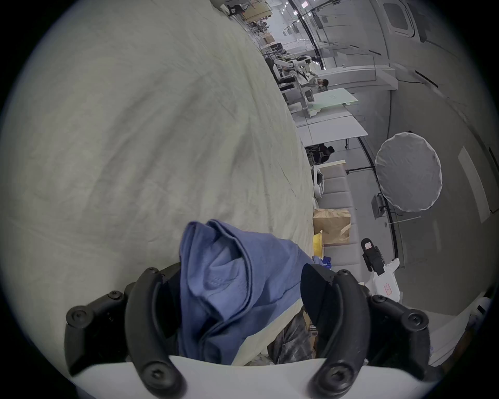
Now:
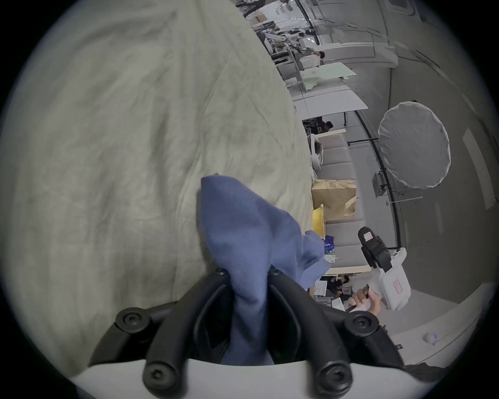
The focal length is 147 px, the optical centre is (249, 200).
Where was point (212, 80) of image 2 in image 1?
[267, 169]
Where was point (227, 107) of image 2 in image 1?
[273, 185]
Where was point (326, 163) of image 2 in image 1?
[326, 192]
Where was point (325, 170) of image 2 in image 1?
[325, 198]
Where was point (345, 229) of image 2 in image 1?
[341, 251]
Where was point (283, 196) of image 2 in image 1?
[295, 230]
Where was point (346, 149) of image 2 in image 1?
[345, 178]
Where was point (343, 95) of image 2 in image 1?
[345, 122]
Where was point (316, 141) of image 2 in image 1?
[319, 172]
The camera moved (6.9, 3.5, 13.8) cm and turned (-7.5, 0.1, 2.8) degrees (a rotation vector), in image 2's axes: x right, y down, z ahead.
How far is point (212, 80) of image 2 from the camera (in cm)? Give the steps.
In image 1: (267, 169)
Lens distortion: too large to triangulate
Depth: about 12.0 cm
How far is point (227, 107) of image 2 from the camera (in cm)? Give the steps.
In image 1: (273, 185)
Lens distortion: too large to triangulate
Depth: about 14.3 cm
